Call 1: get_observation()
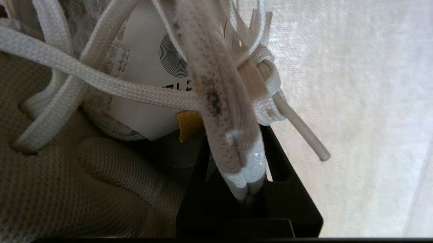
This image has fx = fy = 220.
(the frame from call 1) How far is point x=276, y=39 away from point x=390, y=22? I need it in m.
around 0.098 m
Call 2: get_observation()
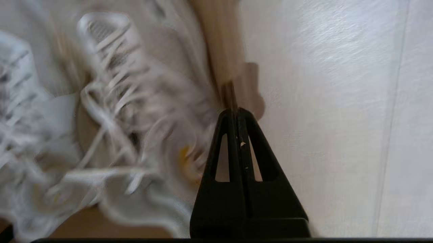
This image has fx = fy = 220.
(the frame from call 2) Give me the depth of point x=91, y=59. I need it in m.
around 0.186 m
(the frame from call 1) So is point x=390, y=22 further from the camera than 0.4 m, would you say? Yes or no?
no
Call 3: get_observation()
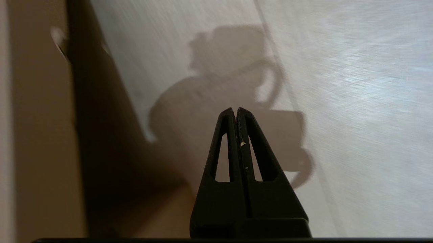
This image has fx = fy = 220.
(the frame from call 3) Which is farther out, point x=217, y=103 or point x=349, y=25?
point x=217, y=103
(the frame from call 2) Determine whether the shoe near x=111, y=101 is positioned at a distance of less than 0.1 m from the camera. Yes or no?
no
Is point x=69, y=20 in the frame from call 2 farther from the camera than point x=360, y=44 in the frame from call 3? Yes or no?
yes
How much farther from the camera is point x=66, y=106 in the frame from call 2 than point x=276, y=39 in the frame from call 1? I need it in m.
0.034 m
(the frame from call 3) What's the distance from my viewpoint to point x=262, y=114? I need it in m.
around 0.198 m
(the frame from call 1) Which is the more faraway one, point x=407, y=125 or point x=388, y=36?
point x=407, y=125
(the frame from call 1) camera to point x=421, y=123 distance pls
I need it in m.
around 0.215 m
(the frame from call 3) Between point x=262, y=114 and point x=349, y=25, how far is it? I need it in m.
around 0.094 m
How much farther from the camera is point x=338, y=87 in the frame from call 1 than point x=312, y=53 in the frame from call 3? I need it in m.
0.029 m
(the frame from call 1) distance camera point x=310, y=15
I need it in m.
around 0.178 m
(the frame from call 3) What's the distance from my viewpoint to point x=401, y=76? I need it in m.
around 0.157 m
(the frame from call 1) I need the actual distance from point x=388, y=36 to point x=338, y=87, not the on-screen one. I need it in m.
around 0.056 m
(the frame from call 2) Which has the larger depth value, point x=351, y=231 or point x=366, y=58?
point x=351, y=231
